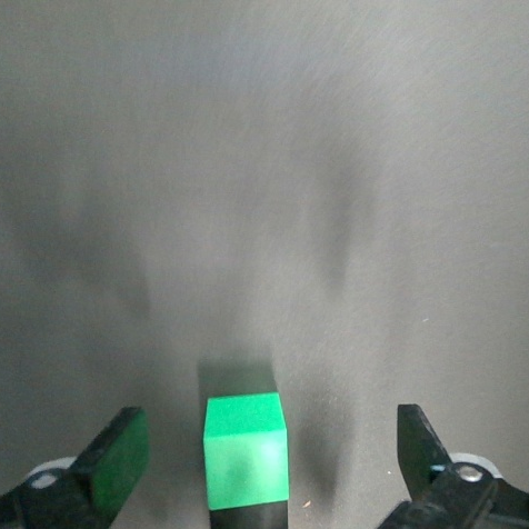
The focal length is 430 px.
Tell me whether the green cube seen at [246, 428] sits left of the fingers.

Yes

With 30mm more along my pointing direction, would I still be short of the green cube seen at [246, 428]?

No

